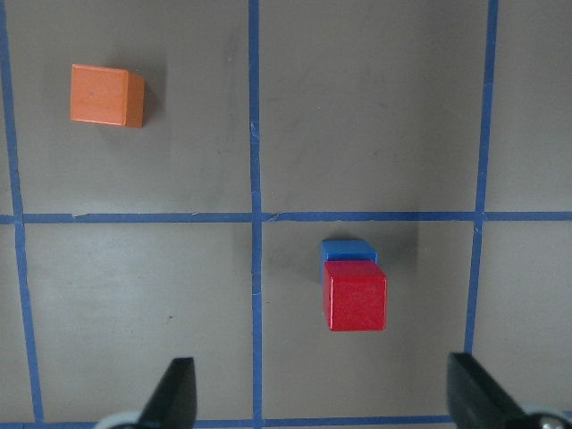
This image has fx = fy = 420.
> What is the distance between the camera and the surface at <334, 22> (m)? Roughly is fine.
0.41 m
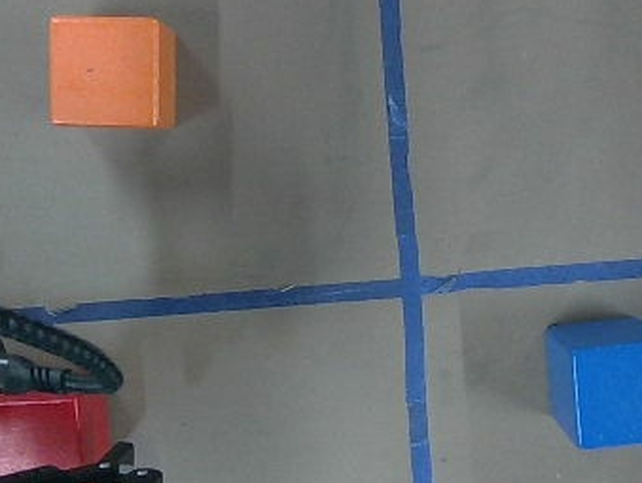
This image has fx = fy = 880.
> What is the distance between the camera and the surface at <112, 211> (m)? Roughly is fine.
0.45 m
